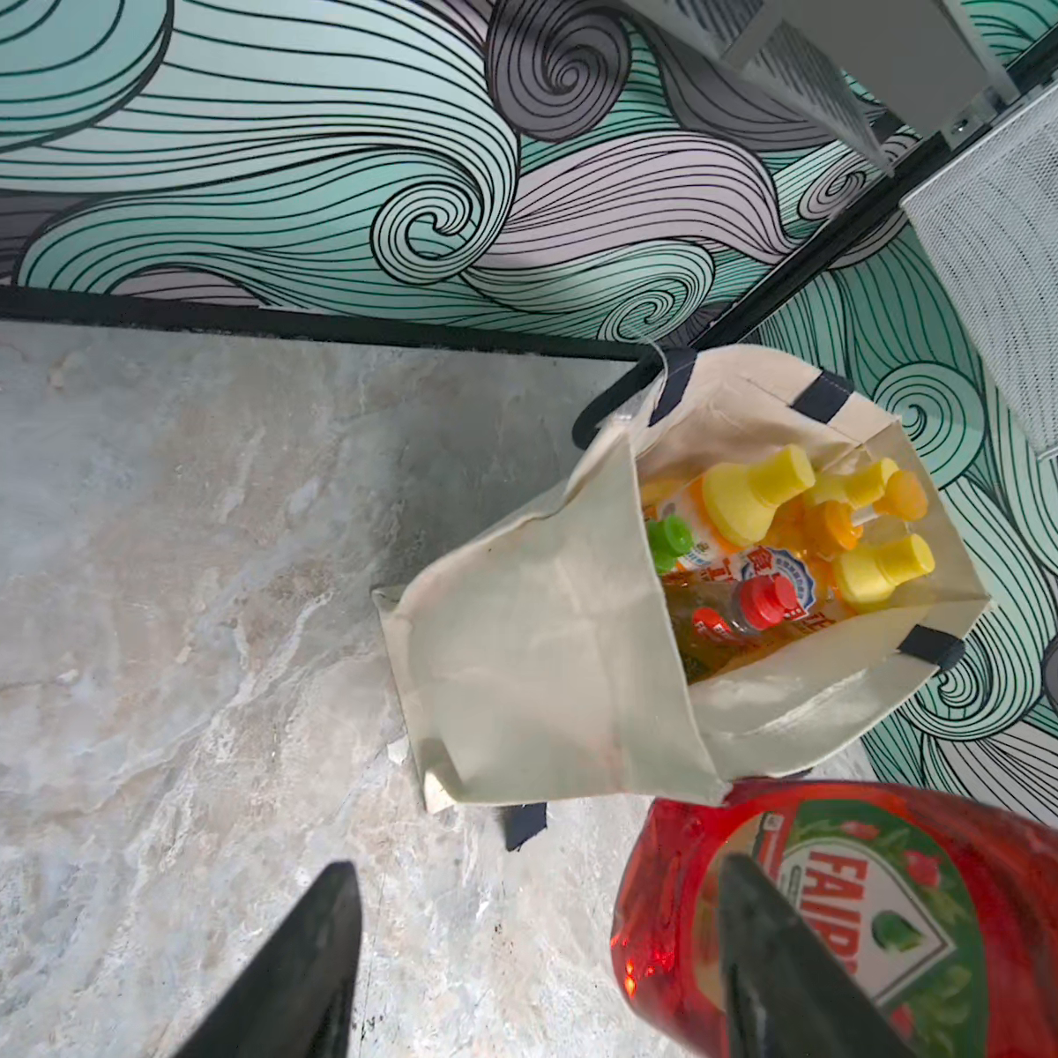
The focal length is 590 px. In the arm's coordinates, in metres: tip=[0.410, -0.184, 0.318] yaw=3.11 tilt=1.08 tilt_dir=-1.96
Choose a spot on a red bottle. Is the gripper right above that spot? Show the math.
Red bottle: at (1010, 942)
Where the gripper would land: (230, 886)
Gap right in the picture: about 0.133 m
Gap up in the picture: about -0.013 m
Picture right, in the arm's axes = (cos(yaw), sin(yaw)) = (cos(3.11), sin(3.11)) = (-1.000, 0.032)
Picture up, in the arm's axes = (-sin(yaw), cos(yaw)) = (-0.032, -1.000)
Move = gap right * picture right + gap up * picture up = 0.133 * (-1.000, 0.032) + (-0.013) * (-0.032, -1.000) = (-0.133, 0.017) m
Target = tip + move = (0.410, -0.184) + (-0.133, 0.017) = (0.277, -0.167) m
Length of the move = sqrt((-0.133)^2 + 0.017^2) = 0.134 m
Lined up (within 0.02 m)? 0.134 >= 0.02, so no
